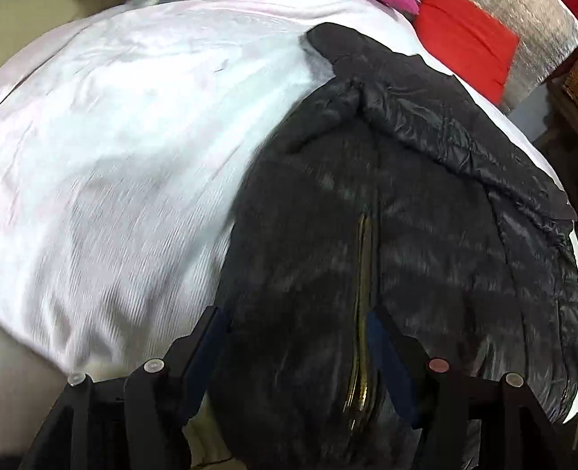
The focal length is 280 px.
range to the spot at (465, 35): 59 cm
closer to camera (the spot at (467, 181) vs the spot at (388, 147)): The spot at (388, 147)
the spot at (152, 145) to the spot at (465, 35) straight line: 99 cm
the spot at (314, 194) depth (from camera): 17 cm
